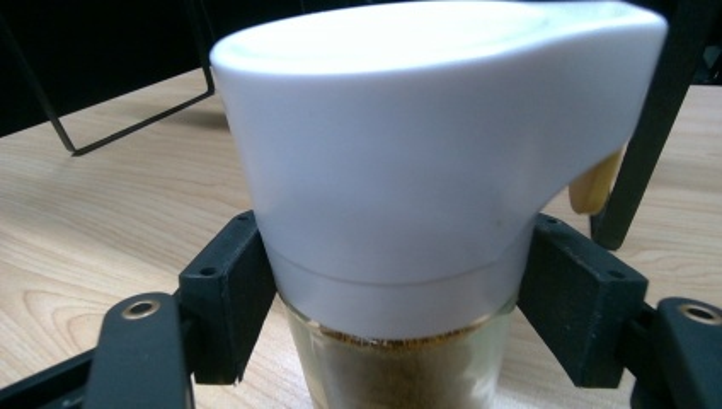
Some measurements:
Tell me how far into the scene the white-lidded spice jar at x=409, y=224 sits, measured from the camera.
0.053 meters.
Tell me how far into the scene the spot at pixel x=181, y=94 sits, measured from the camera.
0.457 meters.
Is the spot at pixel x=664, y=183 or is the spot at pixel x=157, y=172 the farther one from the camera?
The spot at pixel x=157, y=172.
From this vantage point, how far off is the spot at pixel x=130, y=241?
0.218 meters.
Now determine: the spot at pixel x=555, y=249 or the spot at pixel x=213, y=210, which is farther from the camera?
The spot at pixel x=213, y=210.
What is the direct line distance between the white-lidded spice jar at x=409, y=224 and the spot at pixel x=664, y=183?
0.272 meters.
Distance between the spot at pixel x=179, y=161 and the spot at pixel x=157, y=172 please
0.021 meters.
